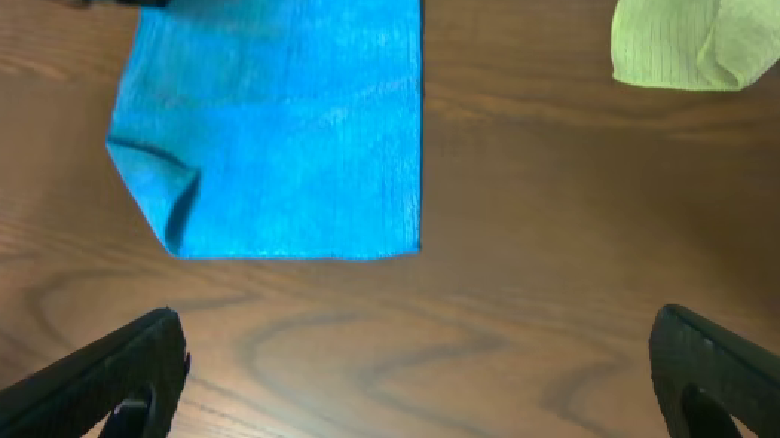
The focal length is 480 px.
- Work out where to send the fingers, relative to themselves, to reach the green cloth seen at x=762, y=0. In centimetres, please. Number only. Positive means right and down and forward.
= (+26.9, -3.6, +31.8)
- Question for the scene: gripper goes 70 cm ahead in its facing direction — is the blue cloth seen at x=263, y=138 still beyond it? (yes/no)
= no
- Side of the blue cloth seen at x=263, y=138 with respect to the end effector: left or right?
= left
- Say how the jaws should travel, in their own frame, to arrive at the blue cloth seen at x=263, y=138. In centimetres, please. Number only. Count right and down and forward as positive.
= (-13.7, +8.8, +34.2)
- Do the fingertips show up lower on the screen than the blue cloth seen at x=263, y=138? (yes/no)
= yes
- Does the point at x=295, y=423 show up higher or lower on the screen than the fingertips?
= lower
